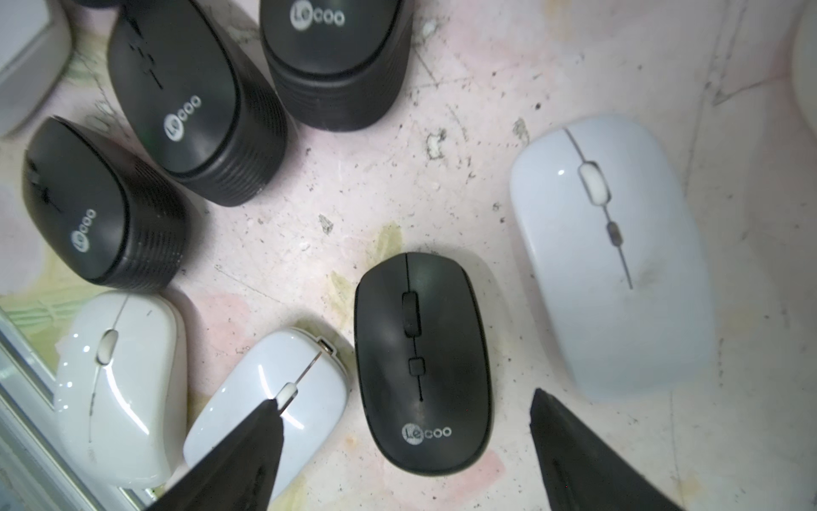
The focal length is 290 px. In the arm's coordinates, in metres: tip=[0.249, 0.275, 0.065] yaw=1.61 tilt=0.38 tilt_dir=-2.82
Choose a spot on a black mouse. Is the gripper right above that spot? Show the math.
Black mouse: pixel (424, 369)
Going straight down, the gripper lands at: (412, 374)
Error right in the image ≈ 0.005 m
Error up in the image ≈ 0.003 m
Image right, in the arm's axes = (cos(yaw), sin(yaw)) = (cos(1.61), sin(1.61)) = (-0.039, 0.999)
Image up, in the arm's axes = (-sin(yaw), cos(yaw)) = (-0.999, -0.039)
Move = error right × image right + error up × image up = 0.005 × (-0.039, 0.999) + 0.003 × (-0.999, -0.039) = (-0.003, 0.005) m
Target = tip + move = (0.249, 0.275) + (-0.003, 0.005) = (0.246, 0.280) m
Distance to move = √((-0.003)² + 0.005²) = 0.006 m
Lined up (within 0.02 m)? 0.006 < 0.02, so yes
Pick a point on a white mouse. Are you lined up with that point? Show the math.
White mouse: pixel (611, 236)
Going straight down, the gripper lands at: (412, 374)
Error right in the image ≈ 0.071 m
Error up in the image ≈ 0.055 m
Image right, in the arm's axes = (cos(yaw), sin(yaw)) = (cos(1.61), sin(1.61)) = (-0.039, 0.999)
Image up, in the arm's axes = (-sin(yaw), cos(yaw)) = (-0.999, -0.039)
Move = error right × image right + error up × image up = 0.071 × (-0.039, 0.999) + 0.055 × (-0.999, -0.039) = (-0.058, 0.069) m
Target = tip + move = (0.249, 0.275) + (-0.058, 0.069) = (0.191, 0.344) m
Distance to move = √((-0.058)² + 0.069²) = 0.090 m
Lined up (within 0.02 m)? 0.090 ≥ 0.02, so no
